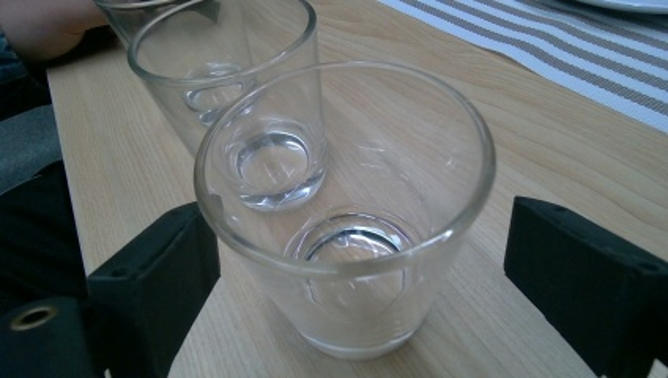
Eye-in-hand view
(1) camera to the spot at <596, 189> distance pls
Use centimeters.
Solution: Roughly 17.0 centimeters.
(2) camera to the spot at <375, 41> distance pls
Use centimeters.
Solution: Roughly 27.9 centimeters.
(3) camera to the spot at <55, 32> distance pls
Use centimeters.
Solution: Roughly 27.9 centimeters.
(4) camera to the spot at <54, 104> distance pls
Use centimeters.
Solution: Roughly 26.5 centimeters.
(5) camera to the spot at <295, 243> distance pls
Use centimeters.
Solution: Roughly 15.9 centimeters.
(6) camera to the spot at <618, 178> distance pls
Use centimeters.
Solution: Roughly 17.3 centimeters.
